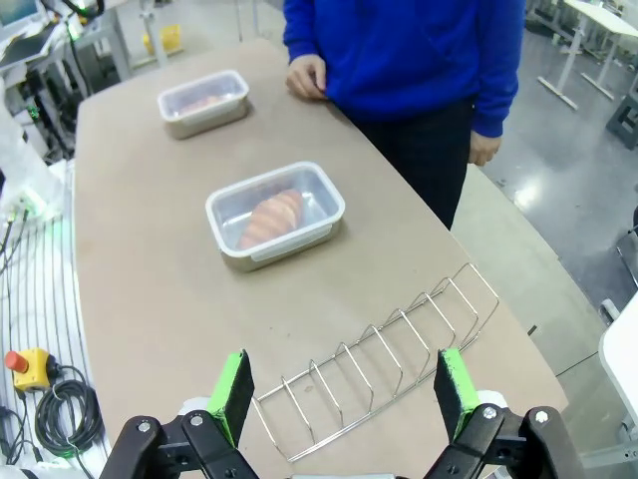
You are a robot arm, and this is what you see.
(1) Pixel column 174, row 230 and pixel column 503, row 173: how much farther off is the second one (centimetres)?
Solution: 133.9
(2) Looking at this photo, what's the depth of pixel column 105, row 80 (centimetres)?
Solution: 224.3
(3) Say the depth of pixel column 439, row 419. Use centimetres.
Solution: 40.0
